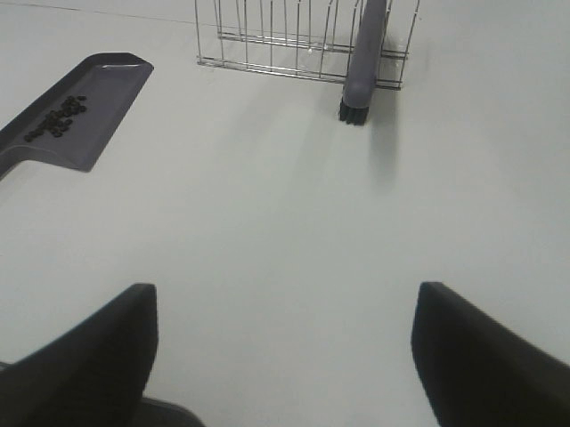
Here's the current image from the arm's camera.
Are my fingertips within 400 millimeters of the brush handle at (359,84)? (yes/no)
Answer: yes
